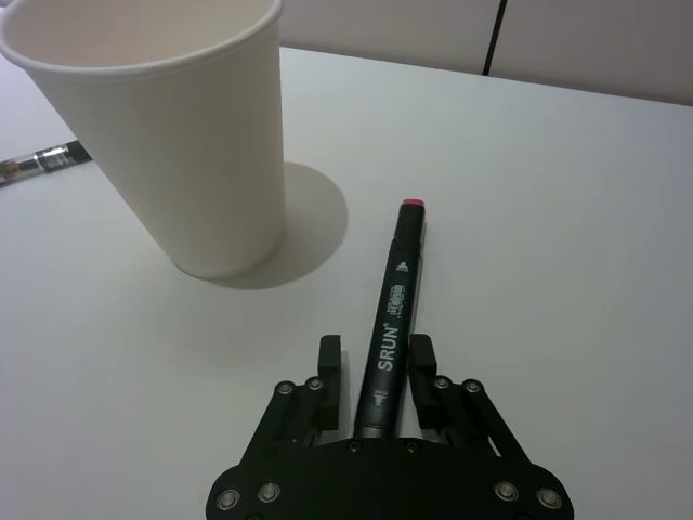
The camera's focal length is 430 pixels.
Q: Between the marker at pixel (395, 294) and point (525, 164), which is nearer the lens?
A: the marker at pixel (395, 294)
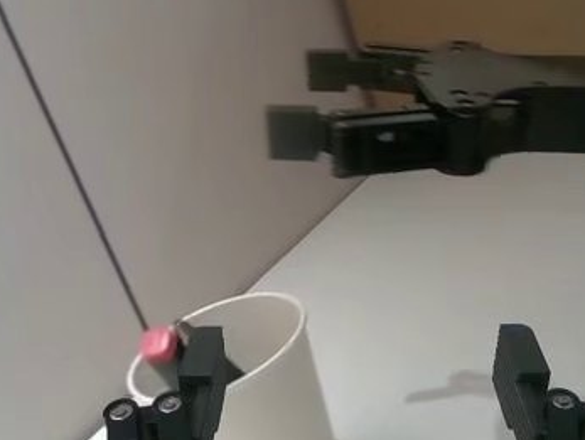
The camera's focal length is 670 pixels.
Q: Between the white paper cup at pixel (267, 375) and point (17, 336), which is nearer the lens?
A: the white paper cup at pixel (267, 375)
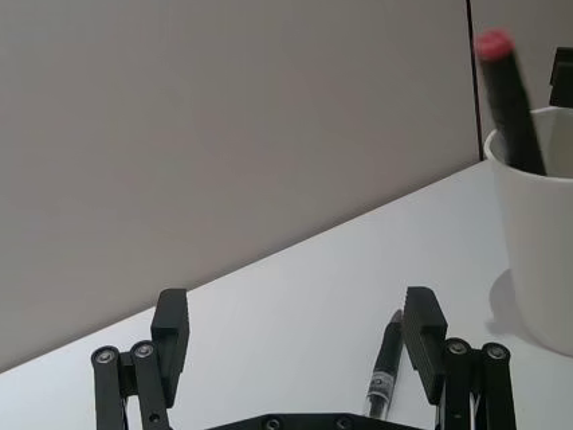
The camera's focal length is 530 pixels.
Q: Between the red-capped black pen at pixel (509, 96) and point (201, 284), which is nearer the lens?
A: the red-capped black pen at pixel (509, 96)
